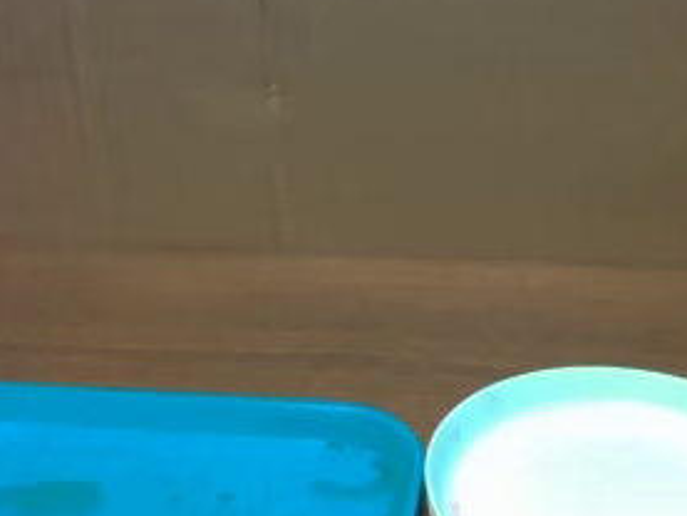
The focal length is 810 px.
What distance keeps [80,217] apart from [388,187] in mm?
254

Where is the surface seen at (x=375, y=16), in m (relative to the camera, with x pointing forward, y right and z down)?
(0.582, 0.025, -0.172)

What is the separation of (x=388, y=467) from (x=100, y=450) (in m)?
0.146

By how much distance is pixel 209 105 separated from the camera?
634mm

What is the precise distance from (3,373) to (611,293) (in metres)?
0.398

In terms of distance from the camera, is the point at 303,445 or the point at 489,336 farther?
the point at 489,336

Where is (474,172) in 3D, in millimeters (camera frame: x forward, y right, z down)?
(608, 101, -65)

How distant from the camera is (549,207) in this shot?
60.5 cm

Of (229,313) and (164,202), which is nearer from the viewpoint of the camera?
(229,313)

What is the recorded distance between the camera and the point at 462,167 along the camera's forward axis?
1.997 ft

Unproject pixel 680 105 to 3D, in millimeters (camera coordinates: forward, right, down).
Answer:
(557, 244, -111)

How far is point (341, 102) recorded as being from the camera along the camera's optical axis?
61.1 cm

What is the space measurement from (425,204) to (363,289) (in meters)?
0.088

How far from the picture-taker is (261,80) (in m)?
0.618

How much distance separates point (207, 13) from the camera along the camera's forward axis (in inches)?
23.95

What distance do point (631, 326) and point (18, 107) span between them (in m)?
0.491

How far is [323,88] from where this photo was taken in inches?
24.03

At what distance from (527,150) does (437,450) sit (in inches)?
11.77

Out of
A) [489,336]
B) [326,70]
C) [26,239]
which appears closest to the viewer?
[489,336]

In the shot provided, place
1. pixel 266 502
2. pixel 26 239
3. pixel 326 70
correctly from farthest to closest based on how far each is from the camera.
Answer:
pixel 26 239 > pixel 326 70 > pixel 266 502

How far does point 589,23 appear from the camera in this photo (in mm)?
551

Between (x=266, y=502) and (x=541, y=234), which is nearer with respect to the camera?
(x=266, y=502)

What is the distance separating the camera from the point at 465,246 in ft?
2.073
